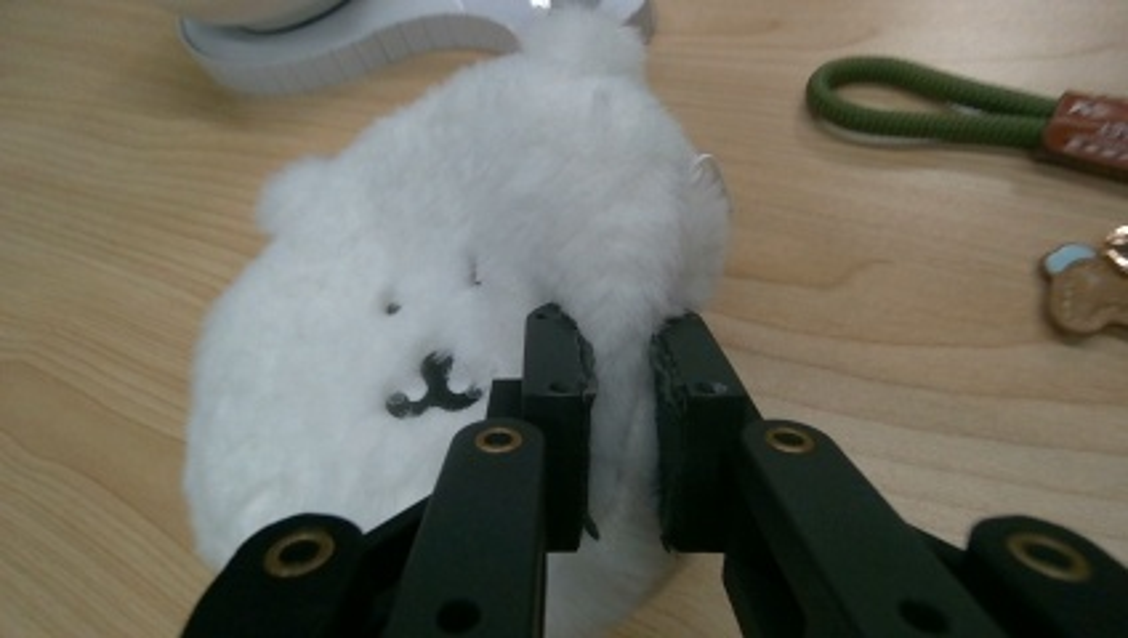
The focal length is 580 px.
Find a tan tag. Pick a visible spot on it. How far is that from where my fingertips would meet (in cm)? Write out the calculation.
Where the fingertips would meet: pixel (608, 352), depth ≈ 11.2 cm
Tan tag: pixel (1086, 131), depth ≈ 14.9 cm
Forward = object depth − fingertip depth = 14.9 − 11.2 = 3.7 cm
Right of the fingertips ≈ 12.7 cm
Down from the fingertips ≈ -5.5 cm
Total distance = √(forward² + right² + down²) = √(3.7² + 12.7² + (-5.5)²) = 14.3 cm
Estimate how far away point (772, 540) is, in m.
0.061
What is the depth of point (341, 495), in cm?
11.0
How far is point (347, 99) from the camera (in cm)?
24.3
